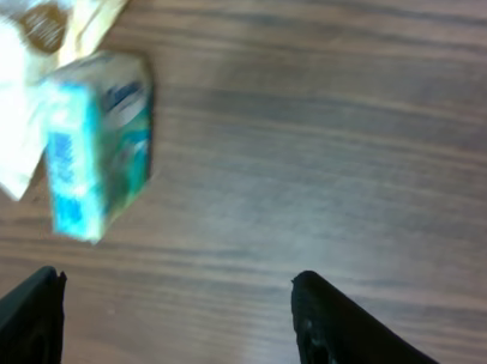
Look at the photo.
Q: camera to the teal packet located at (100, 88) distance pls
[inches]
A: approximately 5.8 inches
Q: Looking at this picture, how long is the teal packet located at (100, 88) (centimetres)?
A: approximately 8.3 centimetres
